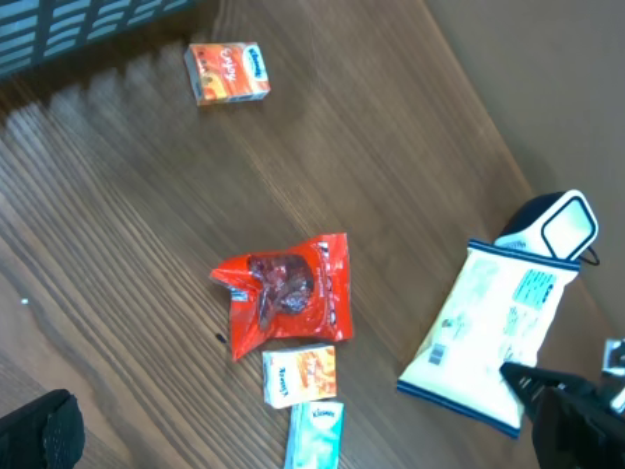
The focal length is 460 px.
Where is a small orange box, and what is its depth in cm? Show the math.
Pixel: (225, 65)
Edges: (190, 75), (264, 68)
Size in the image = sqrt((264 - 190)**2 + (75 - 68)**2) = 74 px
True size ~ 7.4 cm
Distance = focal length * true size / size in the image = 460 * 7.4 / 74 = 46.0 cm
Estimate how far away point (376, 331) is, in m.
0.53
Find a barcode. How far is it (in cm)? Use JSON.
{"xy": [439, 347], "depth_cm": 54.9}
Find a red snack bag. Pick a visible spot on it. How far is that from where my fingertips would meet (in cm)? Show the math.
Where the fingertips would meet: pixel (303, 414), depth ~ 9.5 cm
Red snack bag: pixel (290, 286), depth ~ 42.6 cm
Forward = object depth - fingertip depth = 42.6 - 9.5 = 33.1 cm
Right of the fingertips ~ -1.6 cm
Down from the fingertips ~ -0.3 cm
Total distance = sqrt(forward**2 + right**2 + down**2) = sqrt(33.1**2 + (-1.6)**2 + (-0.3)**2) = 33.1 cm
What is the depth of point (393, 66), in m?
0.59
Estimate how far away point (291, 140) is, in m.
0.50
